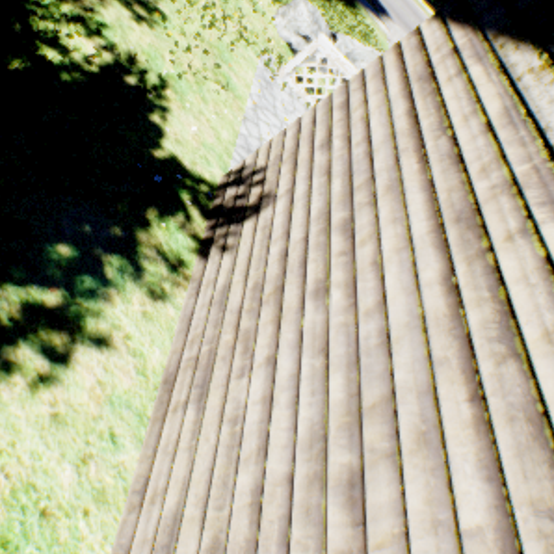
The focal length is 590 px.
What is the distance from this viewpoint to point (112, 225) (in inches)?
225

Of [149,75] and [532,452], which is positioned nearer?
[532,452]

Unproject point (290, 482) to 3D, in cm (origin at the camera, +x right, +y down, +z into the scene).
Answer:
(4, 107, 357)

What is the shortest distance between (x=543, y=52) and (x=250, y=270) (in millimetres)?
2874

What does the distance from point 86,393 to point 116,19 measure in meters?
5.29

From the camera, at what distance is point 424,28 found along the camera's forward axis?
598 centimetres

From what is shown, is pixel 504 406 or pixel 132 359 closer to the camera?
pixel 504 406

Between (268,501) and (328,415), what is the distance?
0.56m

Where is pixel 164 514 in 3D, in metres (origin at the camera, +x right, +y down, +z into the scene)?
(-0.77, 1.50, 4.20)

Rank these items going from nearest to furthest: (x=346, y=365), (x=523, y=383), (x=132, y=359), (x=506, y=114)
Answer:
(x=523, y=383) < (x=346, y=365) < (x=506, y=114) < (x=132, y=359)

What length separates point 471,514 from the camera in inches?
109

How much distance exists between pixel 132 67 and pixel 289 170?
2.70 metres

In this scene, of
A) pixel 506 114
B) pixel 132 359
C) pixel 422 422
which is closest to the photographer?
pixel 422 422

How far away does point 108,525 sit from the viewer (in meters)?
4.43

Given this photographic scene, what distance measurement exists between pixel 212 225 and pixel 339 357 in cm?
328

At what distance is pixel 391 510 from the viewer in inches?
120

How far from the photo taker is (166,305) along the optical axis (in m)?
5.84

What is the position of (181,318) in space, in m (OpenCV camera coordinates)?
(-0.96, 0.36, 5.86)

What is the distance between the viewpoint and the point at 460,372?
3.21m

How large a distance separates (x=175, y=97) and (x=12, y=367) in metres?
4.70

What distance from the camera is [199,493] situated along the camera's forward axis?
160 inches

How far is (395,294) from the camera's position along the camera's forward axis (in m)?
3.88

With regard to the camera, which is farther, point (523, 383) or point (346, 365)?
point (346, 365)
